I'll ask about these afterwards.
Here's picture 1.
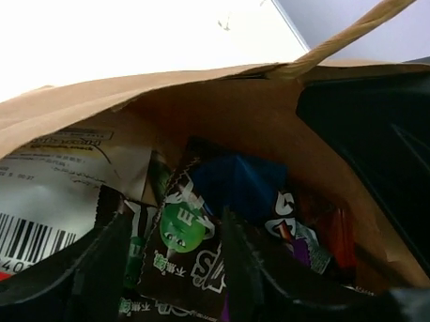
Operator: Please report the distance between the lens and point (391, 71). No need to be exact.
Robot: Close to 4 inches.
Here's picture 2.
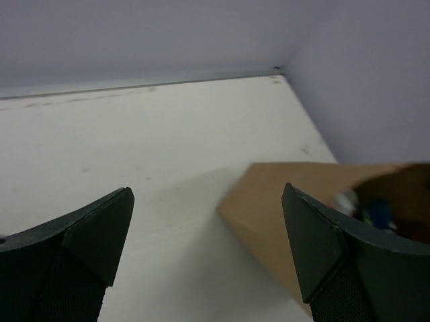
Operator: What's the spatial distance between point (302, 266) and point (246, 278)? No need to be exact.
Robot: They're about 16 inches apart.
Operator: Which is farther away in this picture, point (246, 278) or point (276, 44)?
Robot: Point (276, 44) is further away.
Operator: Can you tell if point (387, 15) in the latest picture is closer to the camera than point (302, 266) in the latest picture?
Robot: No.
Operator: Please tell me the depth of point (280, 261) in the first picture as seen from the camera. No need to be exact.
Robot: It's about 3 inches away.
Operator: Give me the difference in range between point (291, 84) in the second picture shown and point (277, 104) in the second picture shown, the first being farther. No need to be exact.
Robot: 5 inches farther.
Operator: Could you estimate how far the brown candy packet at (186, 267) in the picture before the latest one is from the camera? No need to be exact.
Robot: Somewhere near 6 inches.
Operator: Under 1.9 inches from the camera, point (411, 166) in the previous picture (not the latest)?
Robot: No.
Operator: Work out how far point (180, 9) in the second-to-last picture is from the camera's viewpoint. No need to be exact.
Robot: Roughly 19 inches.
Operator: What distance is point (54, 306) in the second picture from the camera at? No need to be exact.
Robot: Roughly 3 inches.
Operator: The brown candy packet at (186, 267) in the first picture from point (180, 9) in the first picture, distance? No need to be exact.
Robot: Around 17 inches.
